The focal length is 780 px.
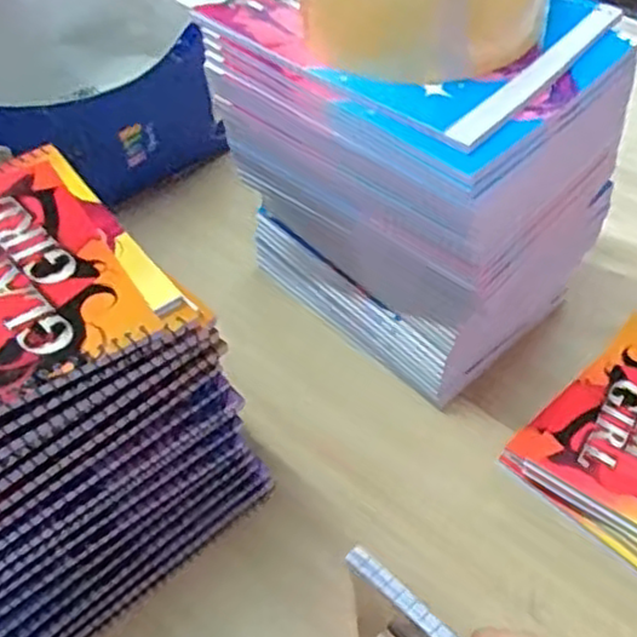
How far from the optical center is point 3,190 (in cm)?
41.4

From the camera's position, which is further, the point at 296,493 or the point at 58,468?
the point at 296,493

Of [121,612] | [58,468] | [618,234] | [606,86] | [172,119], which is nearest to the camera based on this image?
[58,468]

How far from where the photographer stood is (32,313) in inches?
14.03

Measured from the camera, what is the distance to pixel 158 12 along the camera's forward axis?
813 millimetres

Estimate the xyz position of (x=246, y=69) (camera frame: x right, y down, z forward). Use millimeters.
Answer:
(-41, -143, 453)

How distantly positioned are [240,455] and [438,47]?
0.836 feet

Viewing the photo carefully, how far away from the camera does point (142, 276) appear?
383mm

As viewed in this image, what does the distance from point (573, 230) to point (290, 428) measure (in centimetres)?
22.6

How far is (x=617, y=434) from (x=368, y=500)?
0.533 ft

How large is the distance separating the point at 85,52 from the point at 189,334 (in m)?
0.541

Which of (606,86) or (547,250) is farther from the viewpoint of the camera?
(547,250)

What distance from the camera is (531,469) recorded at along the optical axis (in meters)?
0.490

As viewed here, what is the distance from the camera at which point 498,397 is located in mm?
549

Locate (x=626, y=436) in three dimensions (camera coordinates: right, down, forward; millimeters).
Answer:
(194, 74, 487)

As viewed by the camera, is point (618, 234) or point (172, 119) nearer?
point (618, 234)

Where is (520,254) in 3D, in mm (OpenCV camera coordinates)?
(115, -36, 441)

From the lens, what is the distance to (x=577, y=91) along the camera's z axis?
1.307 feet

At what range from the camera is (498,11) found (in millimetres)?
392

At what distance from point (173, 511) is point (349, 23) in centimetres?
28.5

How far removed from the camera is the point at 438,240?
0.426 m

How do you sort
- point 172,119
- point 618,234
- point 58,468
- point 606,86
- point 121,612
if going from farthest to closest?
point 172,119 > point 618,234 > point 121,612 > point 606,86 > point 58,468

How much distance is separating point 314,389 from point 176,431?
0.137m
